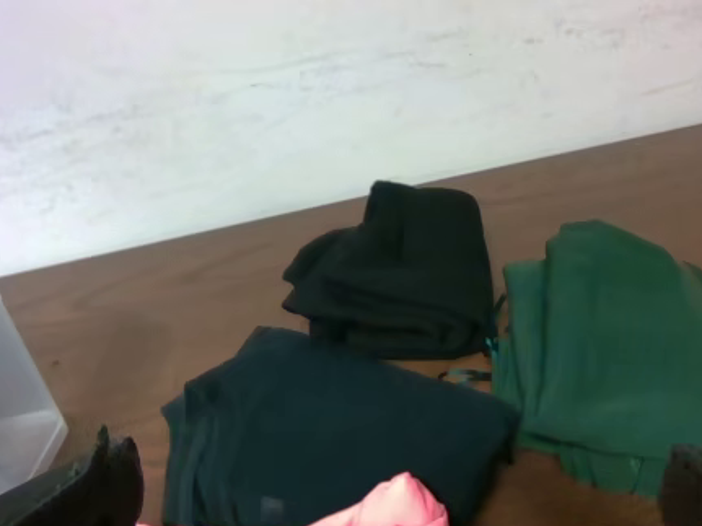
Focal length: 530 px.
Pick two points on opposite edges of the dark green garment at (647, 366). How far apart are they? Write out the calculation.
Actual size ≈ 13.8 cm
Edges: (645, 494), (650, 243)
Size in the image = √((650 − 645)² + (494 − 243)²) = 251 px
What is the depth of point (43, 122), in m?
0.534
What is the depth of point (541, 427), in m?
0.263
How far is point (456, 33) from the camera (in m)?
0.555
